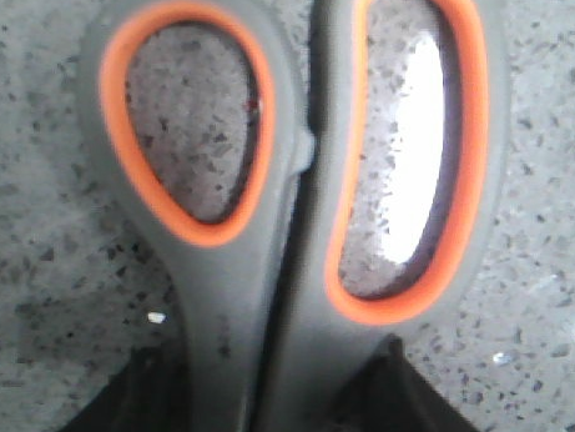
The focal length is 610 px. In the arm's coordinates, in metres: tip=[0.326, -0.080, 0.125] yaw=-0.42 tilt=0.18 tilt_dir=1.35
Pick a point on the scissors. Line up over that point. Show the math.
Scissors: pixel (261, 336)
Where the gripper would land: (269, 391)
Offset right in the picture: about -0.002 m
Offset up in the picture: about 0.011 m
Picture right, in the arm's axes = (cos(yaw), sin(yaw)) = (cos(-0.42), sin(-0.42)) = (0.913, -0.408)
Picture up, in the arm's axes = (-sin(yaw), cos(yaw)) = (0.408, 0.913)
Move = offset right * picture right + offset up * picture up = -0.002 * (0.913, -0.408) + 0.011 * (0.408, 0.913) = (0.003, 0.011) m
New position = tip + move = (0.326, -0.080) + (0.003, 0.011) = (0.329, -0.069) m
Length of the move = sqrt(0.003^2 + 0.011^2) = 0.011 m
Lined up before the move (within 0.02 m)? 0.011 < 0.02, so yes
